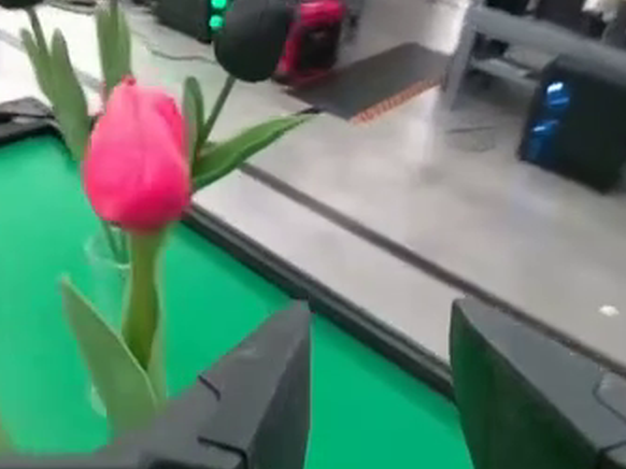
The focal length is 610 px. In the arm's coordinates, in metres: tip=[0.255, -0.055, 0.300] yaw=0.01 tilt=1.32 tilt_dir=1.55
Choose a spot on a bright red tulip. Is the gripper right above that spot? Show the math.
Bright red tulip: at (137, 156)
Going straight down, the gripper lands: below the image
Error right in the image ≈ -0.064 m
Error up in the image ≈ 0.075 m
Image right, in the arm's axes = (cos(yaw), sin(yaw)) = (cos(0.01), sin(0.01)) = (1.000, 0.010)
Image up, in the arm's axes = (-sin(yaw), cos(yaw)) = (-0.010, 1.000)
Move = error right · image right + error up · image up = -0.064 · (1.000, 0.010) + 0.075 · (-0.010, 1.000) = (-0.065, 0.074) m
Target = tip + move = (0.255, -0.055) + (-0.065, 0.074) = (0.190, 0.019) m
Distance to move = √((-0.065)² + 0.074²) = 0.098 m
Lined up (within 0.02 m)? 0.098 ≥ 0.02, so no
